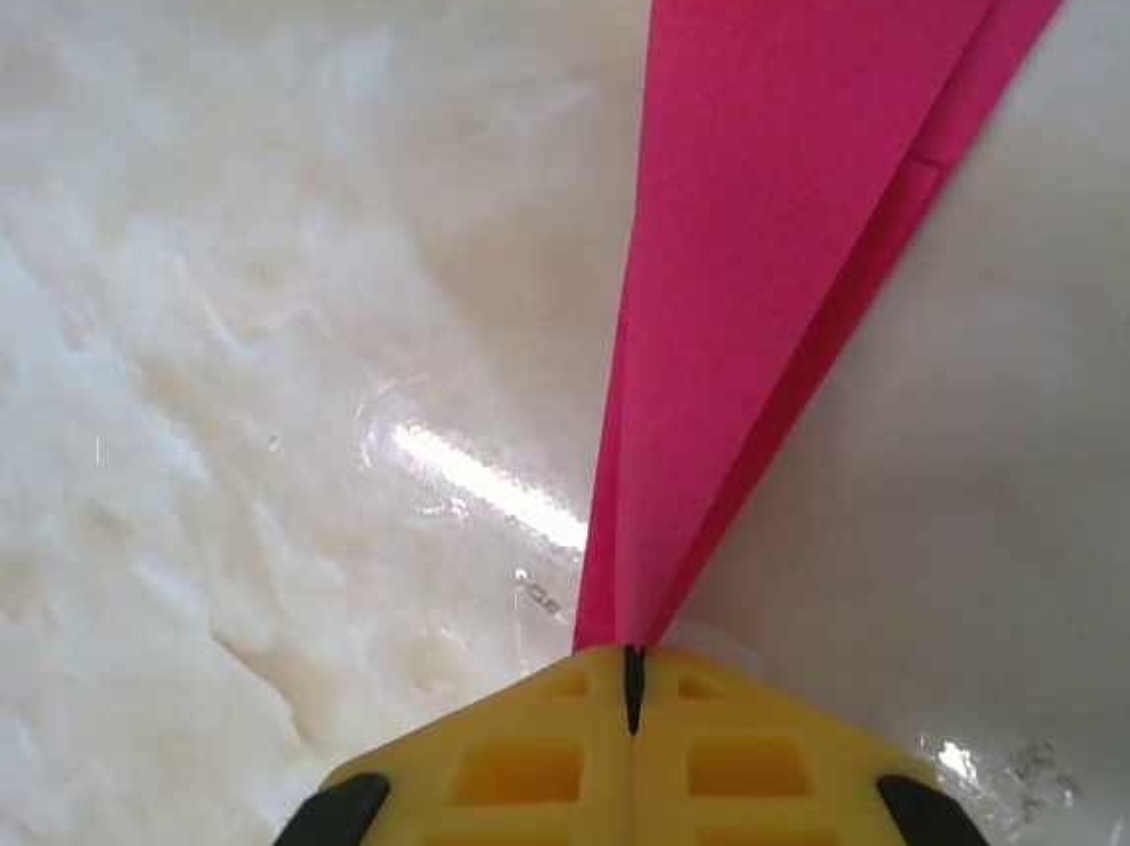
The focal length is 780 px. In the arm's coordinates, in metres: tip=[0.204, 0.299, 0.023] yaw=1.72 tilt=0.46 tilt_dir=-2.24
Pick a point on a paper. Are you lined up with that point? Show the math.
Paper: at (835, 54)
Spot straight below the gripper: (672, 636)
Offset right in the image ≈ 0.020 m
Offset up in the image ≈ 0.076 m
Image right, in the arm's axes = (cos(yaw), sin(yaw)) = (cos(1.72), sin(1.72)) = (-0.149, 0.989)
Image up, in the arm's axes = (-sin(yaw), cos(yaw)) = (-0.989, -0.149)
Move = offset right · image right + offset up · image up = 0.020 · (-0.149, 0.989) + 0.076 · (-0.989, -0.149) = (-0.078, 0.008) m
New position = tip + move = (0.204, 0.299) + (-0.078, 0.008) = (0.126, 0.307) m
Distance to move = √((-0.078)² + 0.008²) = 0.078 m
Lined up (within 0.02 m)? 0.078 ≥ 0.02, so no
